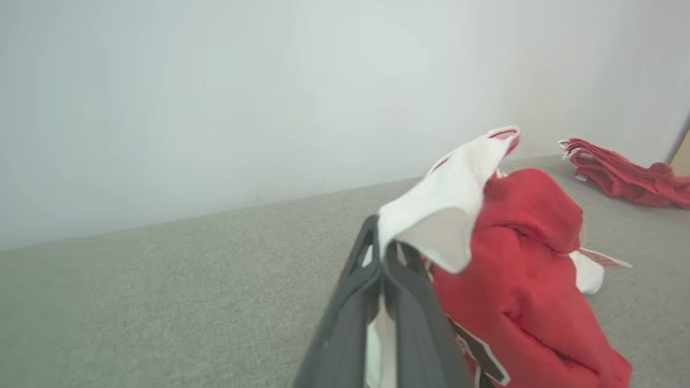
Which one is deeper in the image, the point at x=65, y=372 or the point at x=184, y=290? point at x=184, y=290
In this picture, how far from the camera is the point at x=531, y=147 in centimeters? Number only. 70.5
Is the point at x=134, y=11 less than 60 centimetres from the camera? Yes
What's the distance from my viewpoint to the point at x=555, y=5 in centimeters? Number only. 57.4
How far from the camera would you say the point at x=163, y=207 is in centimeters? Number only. 47.3
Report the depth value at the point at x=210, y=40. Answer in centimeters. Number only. 41.6
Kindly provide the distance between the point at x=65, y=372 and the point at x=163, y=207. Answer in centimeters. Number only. 31.5
